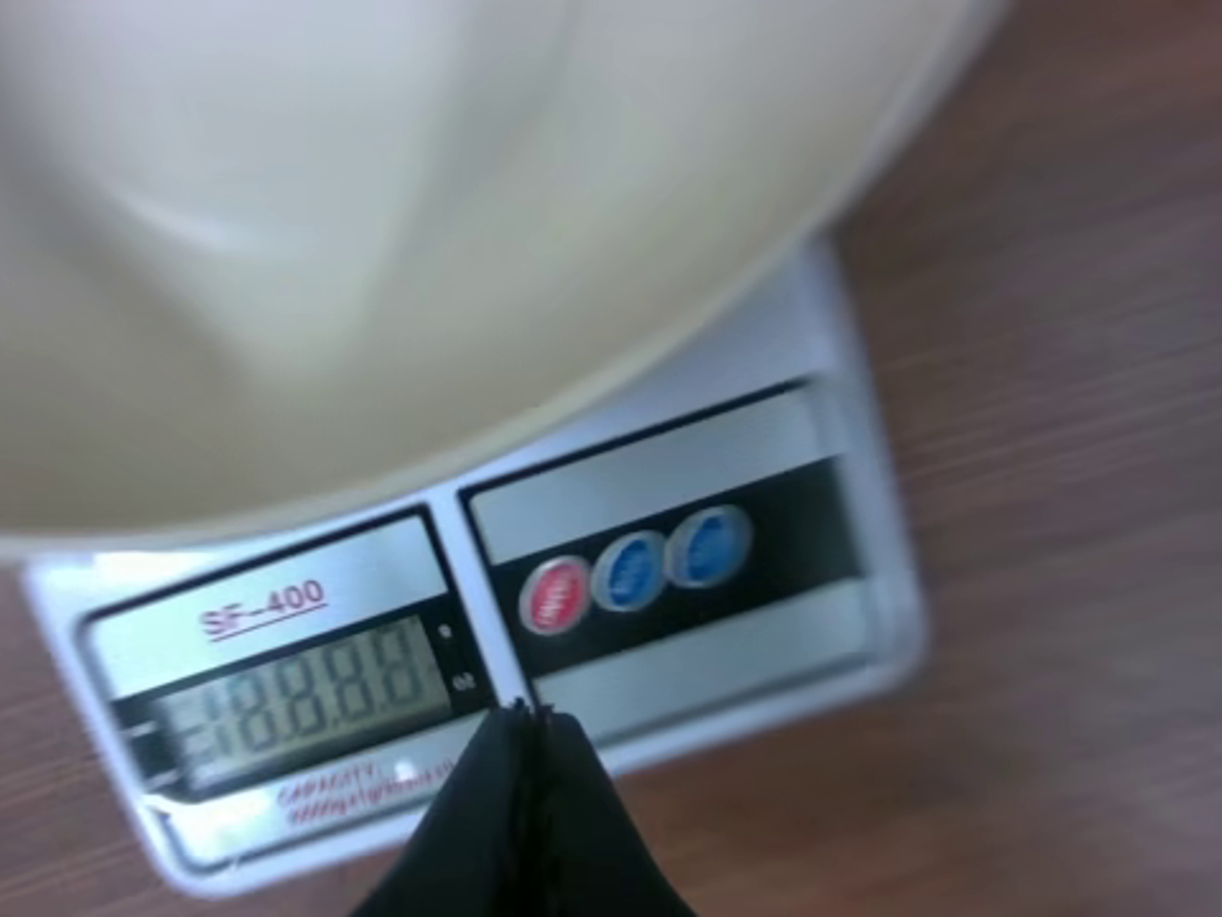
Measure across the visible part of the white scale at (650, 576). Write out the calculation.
True span ≈ 15.5 cm
Edge pixels: (108, 766), (886, 456)
Span in the image = sqrt((886 - 108)^2 + (766 - 456)^2) = 837 px
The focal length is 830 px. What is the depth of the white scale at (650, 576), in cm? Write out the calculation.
Distance from the camera = focal length * true span / span in the image = 830 * 15.5 / 837 = 15.4 cm
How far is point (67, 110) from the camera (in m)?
0.14
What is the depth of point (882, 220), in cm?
16.8
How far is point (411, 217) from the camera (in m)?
0.15
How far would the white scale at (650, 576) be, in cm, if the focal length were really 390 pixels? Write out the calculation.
Distance from the camera = focal length * true span / span in the image = 390 * 15.5 / 837 = 7.2 cm
